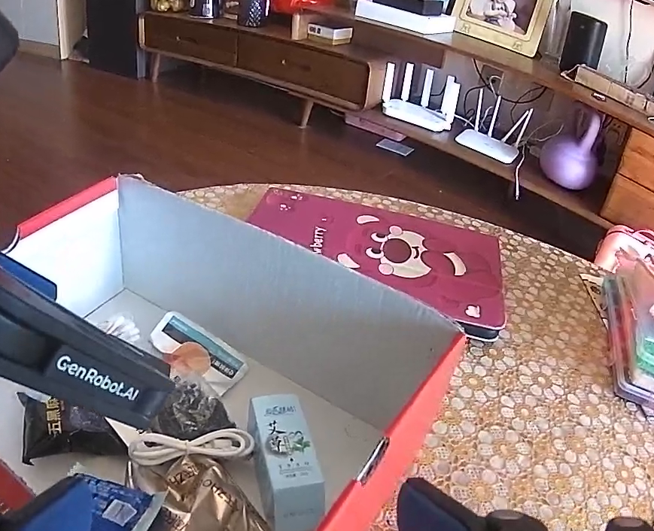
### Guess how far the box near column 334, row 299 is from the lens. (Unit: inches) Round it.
~14 inches

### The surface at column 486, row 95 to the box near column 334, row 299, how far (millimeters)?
~1705 millimeters

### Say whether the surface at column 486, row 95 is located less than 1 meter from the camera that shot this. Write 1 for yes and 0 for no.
0

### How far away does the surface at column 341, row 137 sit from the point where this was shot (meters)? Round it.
~2.08 meters

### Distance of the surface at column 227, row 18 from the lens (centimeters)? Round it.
~209 centimeters

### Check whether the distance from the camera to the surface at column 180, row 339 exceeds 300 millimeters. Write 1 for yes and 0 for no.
1

